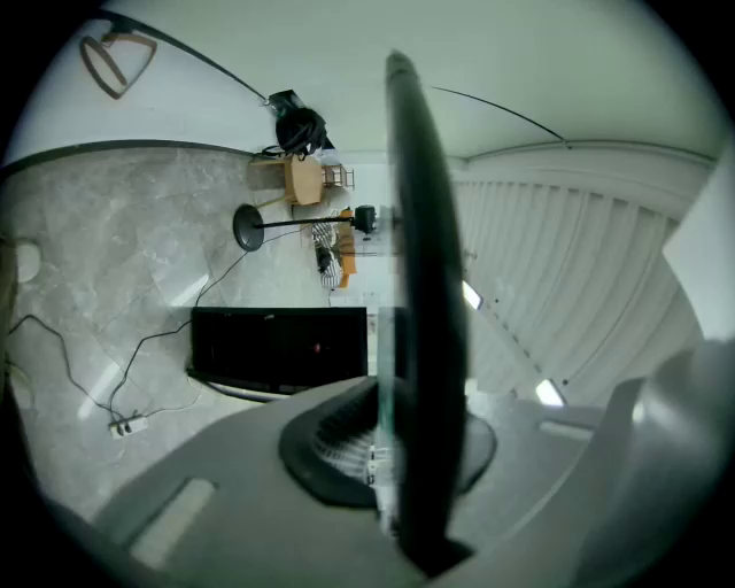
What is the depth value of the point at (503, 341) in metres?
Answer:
1.98
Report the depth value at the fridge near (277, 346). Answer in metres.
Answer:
0.79
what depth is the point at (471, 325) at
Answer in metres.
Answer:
3.13
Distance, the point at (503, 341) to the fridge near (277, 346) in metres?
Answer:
2.58
